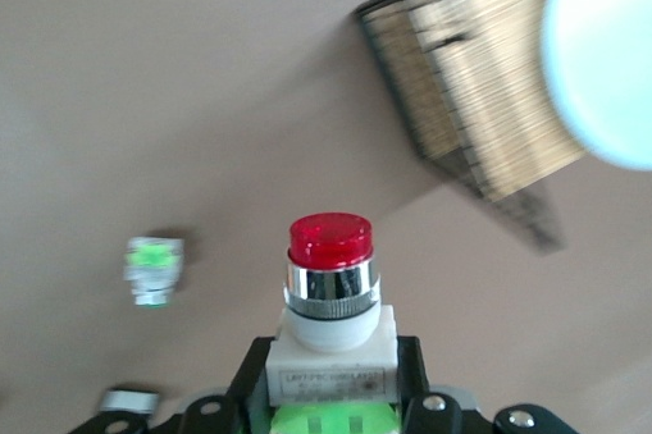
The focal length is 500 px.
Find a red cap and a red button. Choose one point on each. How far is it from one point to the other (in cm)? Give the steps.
Red cap: pixel (331, 242), depth ≈ 13.6 cm
Red button: pixel (332, 288), depth ≈ 13.6 cm
Offset across the image ≈ 1.3 cm
Depth offset = 13.6 - 13.6 = 0.0 cm
Distance = √(offset across the image² + depth offset²) = √(1.3² + 0.0²) = 1.3 cm
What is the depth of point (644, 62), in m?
0.338
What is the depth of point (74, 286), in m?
0.469
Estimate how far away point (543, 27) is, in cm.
31.6
